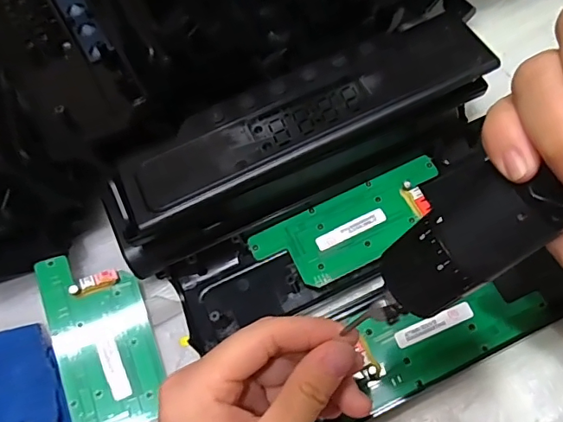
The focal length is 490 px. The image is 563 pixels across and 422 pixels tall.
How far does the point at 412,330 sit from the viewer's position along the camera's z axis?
0.282 m

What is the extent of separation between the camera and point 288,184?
13.95 inches

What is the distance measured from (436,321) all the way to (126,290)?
0.198m

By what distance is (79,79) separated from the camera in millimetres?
352

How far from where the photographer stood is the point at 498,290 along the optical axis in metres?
0.282

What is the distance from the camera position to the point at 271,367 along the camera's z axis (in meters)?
0.240

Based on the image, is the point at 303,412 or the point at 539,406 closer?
the point at 303,412

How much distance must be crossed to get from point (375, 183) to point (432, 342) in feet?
0.377

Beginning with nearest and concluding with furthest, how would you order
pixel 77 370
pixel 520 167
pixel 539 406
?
pixel 520 167, pixel 539 406, pixel 77 370

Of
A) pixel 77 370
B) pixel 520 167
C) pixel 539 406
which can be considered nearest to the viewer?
pixel 520 167

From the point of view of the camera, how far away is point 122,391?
1.009 ft

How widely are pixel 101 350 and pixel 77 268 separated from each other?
0.067m

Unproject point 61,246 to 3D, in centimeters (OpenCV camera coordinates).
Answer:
(-14.1, 2.4, 34.4)

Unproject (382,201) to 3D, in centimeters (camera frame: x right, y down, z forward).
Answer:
(7.0, -0.7, 32.7)

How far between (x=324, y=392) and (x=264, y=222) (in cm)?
14.9

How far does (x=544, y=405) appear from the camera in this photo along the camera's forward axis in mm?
260

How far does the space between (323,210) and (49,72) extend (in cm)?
20.4

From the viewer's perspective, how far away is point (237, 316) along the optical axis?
318 mm

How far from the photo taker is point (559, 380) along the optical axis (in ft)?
0.865

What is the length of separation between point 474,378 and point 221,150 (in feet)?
0.665

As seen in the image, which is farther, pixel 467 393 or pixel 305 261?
pixel 305 261

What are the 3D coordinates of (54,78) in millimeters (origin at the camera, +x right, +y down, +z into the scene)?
(-148, -88, 352)

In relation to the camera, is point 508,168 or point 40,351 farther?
point 40,351
